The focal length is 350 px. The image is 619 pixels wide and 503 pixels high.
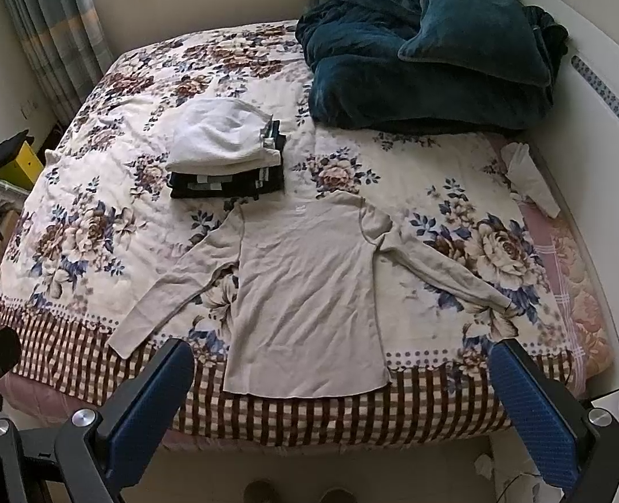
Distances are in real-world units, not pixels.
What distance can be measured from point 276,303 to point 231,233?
22.8 centimetres

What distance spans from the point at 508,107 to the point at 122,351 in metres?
1.16

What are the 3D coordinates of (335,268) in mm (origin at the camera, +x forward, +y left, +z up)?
(781, -58, -37)

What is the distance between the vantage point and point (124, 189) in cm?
96.8

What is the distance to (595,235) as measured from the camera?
72.7 centimetres

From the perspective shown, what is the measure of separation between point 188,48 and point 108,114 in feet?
1.69

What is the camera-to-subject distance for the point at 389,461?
3.137 feet

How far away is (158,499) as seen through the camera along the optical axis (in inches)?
35.83

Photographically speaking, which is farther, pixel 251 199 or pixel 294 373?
pixel 251 199

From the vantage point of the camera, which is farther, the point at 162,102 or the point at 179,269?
the point at 162,102

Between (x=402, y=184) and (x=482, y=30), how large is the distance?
1.600 ft

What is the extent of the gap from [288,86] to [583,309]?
1.16 m

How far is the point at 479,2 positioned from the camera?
75.0 centimetres

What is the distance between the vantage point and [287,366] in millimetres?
669

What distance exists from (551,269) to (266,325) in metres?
0.71

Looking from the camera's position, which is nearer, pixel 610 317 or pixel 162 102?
pixel 610 317

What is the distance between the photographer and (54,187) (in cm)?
103.4

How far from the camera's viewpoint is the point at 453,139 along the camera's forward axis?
38.59 inches

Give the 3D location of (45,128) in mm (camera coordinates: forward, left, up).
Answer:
(1900, 1922, 866)

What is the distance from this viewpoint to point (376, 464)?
0.95 meters

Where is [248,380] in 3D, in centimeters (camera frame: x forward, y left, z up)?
(65.7, 12.2, -25.2)
